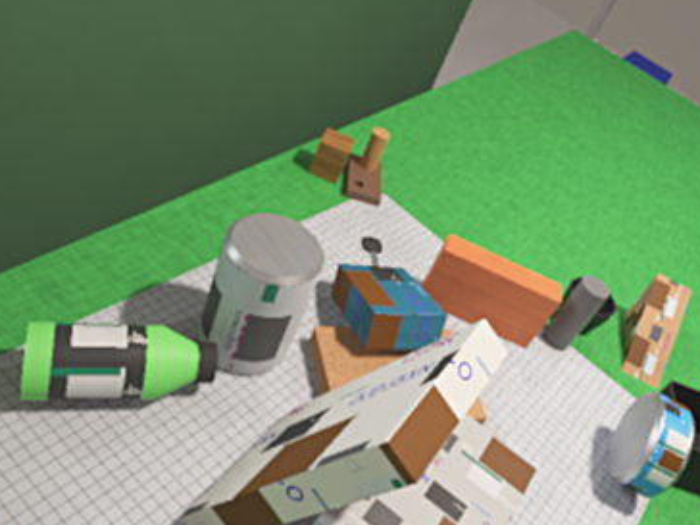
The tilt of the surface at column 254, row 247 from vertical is 90 deg.
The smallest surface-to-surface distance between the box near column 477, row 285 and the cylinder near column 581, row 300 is 1.7 cm.
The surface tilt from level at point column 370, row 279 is 20 deg.
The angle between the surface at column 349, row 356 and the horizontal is 0 deg.
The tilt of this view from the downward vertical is 50 deg.
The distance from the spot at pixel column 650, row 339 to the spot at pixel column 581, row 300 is 12.5 cm.
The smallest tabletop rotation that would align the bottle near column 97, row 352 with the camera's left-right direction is 13 deg.
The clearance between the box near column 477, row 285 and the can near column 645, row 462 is 10.6 cm.
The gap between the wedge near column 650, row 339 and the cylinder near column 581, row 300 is 6.4 cm.
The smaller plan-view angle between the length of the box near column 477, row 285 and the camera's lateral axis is 17 deg.
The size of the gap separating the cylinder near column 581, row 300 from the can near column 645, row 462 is 9.2 cm.
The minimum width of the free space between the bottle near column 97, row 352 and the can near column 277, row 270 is 0.5 cm.
